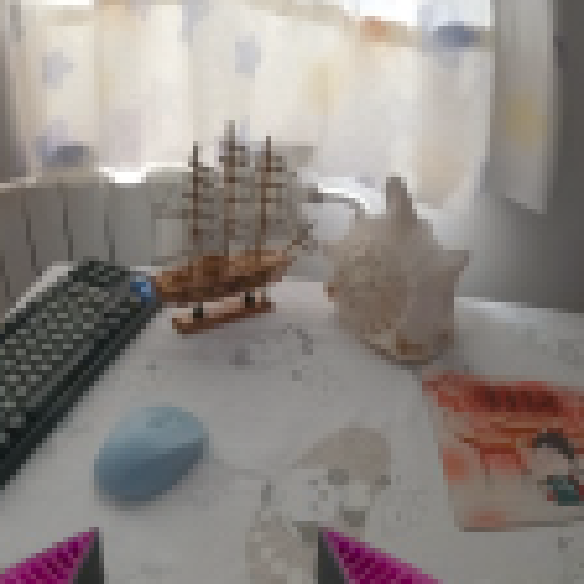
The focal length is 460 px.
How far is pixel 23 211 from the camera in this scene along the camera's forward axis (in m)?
0.75

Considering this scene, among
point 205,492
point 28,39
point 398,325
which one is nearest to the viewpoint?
point 205,492

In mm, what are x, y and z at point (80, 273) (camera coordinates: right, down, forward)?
(-263, -29, 534)

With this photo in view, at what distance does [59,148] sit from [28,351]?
0.55 m

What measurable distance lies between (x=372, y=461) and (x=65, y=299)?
37.3 centimetres

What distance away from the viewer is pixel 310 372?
476 millimetres

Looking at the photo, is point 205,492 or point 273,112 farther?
point 273,112

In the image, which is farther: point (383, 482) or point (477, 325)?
point (477, 325)

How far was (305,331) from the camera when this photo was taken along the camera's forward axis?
546 millimetres

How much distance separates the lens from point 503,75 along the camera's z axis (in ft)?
2.31

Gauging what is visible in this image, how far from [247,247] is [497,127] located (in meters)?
0.57

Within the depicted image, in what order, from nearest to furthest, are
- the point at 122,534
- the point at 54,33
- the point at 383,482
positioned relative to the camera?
the point at 122,534, the point at 383,482, the point at 54,33

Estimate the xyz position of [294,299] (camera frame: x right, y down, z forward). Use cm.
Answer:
(0.4, 1.0, 61.3)

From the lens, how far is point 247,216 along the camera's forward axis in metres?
0.49

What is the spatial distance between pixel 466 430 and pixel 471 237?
0.52m

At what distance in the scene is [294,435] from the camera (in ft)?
1.30

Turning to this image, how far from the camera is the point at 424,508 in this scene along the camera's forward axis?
336 millimetres

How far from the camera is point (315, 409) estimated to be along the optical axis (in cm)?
42.8

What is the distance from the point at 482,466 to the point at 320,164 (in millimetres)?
569

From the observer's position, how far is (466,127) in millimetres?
652

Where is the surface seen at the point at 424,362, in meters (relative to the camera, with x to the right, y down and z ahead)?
(0.158, 0.077, 0.517)

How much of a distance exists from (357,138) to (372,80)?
10.5cm

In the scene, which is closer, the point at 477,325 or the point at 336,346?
the point at 336,346
